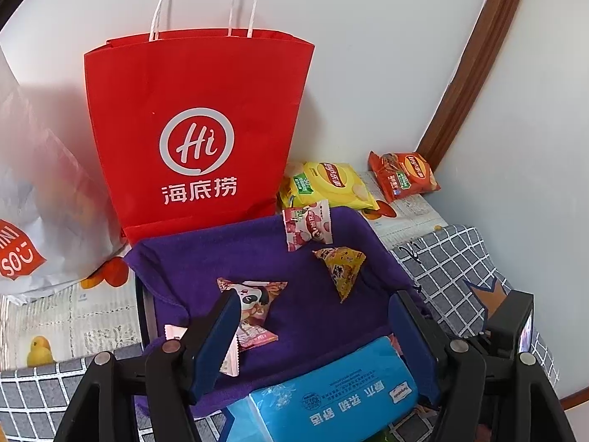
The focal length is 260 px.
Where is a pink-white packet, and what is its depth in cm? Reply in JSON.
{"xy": [307, 223], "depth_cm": 37.0}
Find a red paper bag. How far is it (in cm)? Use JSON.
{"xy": [194, 129], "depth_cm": 23.2}
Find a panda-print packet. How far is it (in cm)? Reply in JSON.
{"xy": [257, 301], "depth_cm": 24.6}
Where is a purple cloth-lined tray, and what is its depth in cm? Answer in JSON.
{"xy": [278, 247], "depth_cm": 36.7}
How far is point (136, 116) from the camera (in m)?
0.19
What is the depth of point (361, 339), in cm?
26.4
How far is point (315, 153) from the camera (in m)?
0.49
